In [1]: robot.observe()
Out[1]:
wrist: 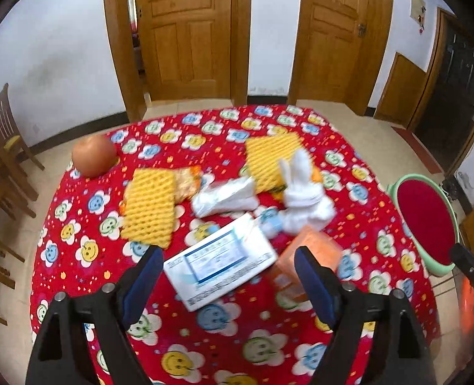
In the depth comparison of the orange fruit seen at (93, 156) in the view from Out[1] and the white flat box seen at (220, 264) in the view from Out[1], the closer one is the white flat box.
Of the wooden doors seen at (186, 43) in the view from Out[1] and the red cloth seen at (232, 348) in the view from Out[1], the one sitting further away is the wooden doors.
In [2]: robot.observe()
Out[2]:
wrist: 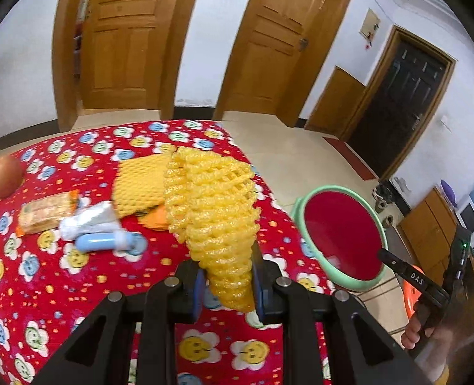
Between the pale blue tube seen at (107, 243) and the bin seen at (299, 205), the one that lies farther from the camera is the bin.
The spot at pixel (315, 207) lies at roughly 423 millimetres from the camera.
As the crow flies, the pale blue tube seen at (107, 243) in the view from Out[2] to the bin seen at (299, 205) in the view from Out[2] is 325 millimetres.
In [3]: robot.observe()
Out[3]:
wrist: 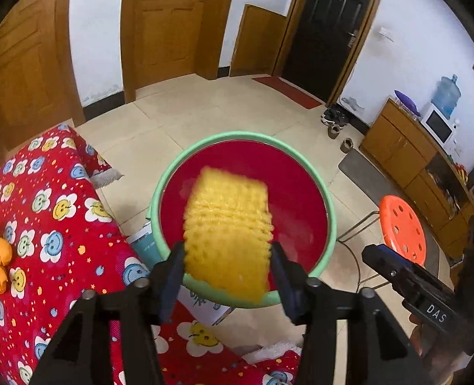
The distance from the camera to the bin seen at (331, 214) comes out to 234 millimetres.
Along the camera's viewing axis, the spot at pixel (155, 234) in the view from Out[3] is 190 millimetres out.
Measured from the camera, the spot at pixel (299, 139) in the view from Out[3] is 1319 millimetres away.
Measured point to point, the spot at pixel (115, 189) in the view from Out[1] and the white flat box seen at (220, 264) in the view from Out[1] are 188 millimetres apart.
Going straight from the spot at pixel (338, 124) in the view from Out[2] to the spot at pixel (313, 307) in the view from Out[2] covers 2778 millimetres.
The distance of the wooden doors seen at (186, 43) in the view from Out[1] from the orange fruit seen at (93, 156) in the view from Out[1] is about 1504 millimetres.
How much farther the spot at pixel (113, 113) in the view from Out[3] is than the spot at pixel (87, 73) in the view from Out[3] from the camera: 343 millimetres.
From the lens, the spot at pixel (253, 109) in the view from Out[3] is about 1468 millimetres away.
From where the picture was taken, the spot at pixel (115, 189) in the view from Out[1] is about 231 millimetres away.
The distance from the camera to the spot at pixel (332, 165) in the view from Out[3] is 1230 millimetres.
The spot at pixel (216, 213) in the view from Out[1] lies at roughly 202 millimetres from the camera.
